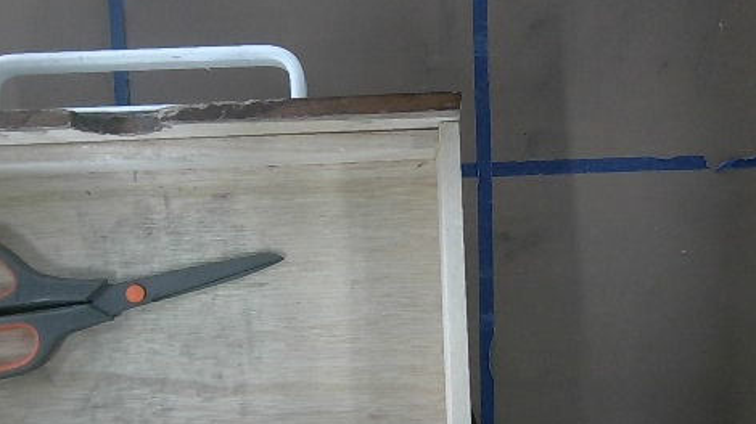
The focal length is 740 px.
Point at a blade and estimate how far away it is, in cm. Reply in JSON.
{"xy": [115, 299], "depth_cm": 40.3}
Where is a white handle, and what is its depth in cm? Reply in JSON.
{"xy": [251, 55], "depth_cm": 37.6}
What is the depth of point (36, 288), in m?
0.40
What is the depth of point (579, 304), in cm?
52.2
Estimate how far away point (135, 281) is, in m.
0.40
